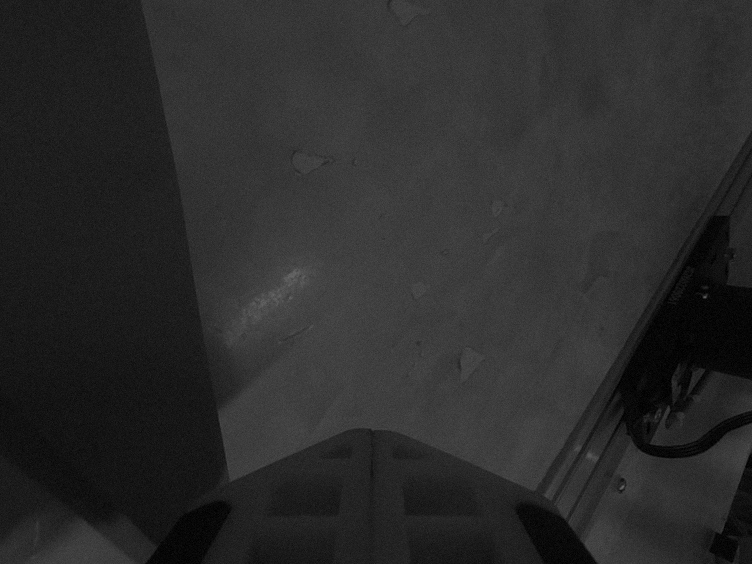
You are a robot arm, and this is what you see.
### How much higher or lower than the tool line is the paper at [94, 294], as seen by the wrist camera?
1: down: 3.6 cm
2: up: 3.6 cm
2

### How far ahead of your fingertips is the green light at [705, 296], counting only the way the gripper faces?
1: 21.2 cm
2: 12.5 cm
1

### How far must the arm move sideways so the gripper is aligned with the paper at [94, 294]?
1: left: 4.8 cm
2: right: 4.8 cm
1

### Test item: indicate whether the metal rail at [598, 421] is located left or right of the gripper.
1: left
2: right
2

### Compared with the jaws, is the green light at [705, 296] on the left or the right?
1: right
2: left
1

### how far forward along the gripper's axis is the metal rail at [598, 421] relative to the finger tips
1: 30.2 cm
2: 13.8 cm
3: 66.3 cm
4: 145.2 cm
2

